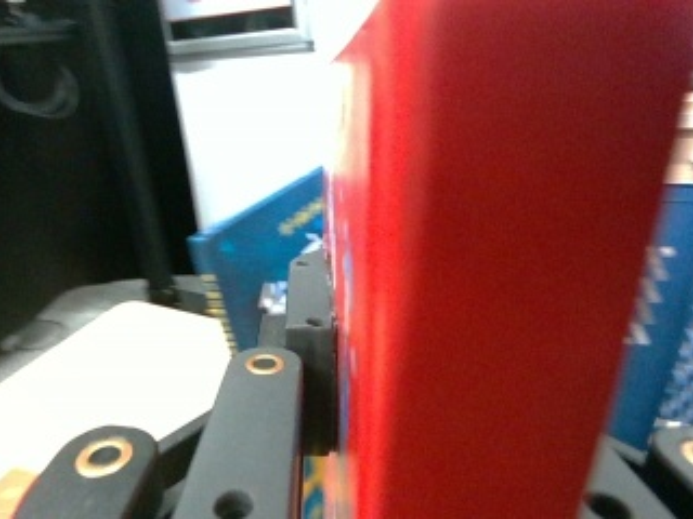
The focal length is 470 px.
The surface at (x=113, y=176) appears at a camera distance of 5.2ft.
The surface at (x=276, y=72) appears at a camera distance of 5.2ft.
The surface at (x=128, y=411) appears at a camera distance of 1.7ft.
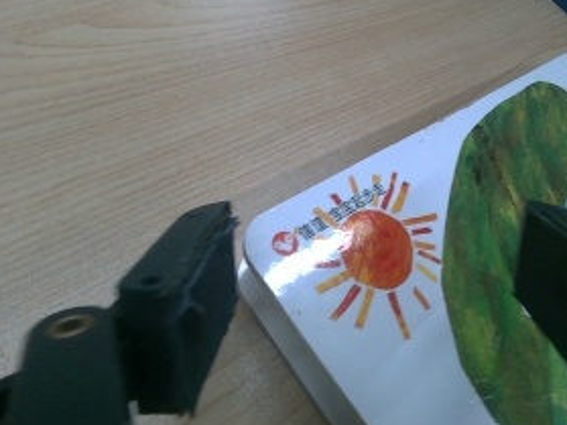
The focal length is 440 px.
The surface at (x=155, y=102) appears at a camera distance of 0.5ft.
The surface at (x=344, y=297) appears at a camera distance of 0.4ft.
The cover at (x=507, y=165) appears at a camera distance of 0.5ft.
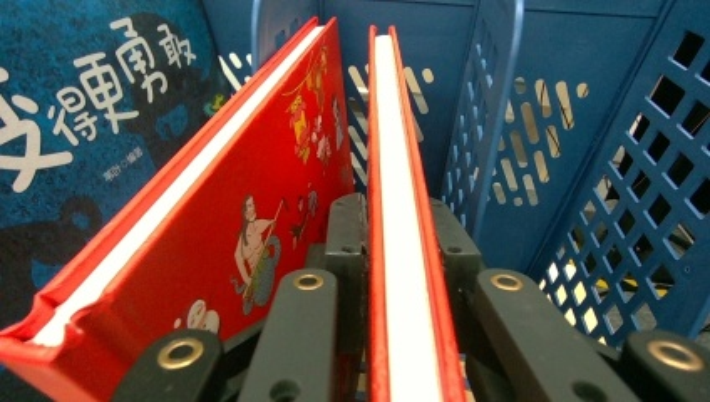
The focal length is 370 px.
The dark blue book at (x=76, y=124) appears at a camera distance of 0.4ft.
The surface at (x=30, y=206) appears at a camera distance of 0.4ft.
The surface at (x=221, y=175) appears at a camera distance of 0.3ft.
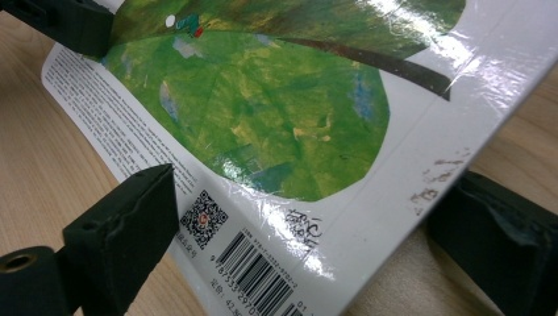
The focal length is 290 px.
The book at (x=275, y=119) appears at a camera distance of 0.3ft.
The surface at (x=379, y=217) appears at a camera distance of 0.2ft.
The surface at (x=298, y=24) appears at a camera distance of 0.3ft.
